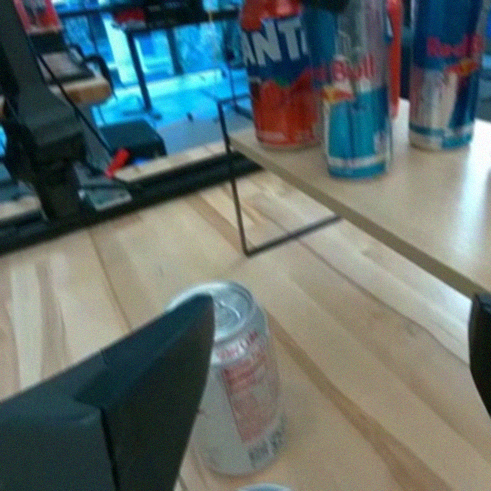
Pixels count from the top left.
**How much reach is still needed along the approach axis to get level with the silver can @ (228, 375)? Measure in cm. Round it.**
11

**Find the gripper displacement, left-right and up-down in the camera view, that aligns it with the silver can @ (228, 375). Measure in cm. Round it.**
left: 5 and down: 10

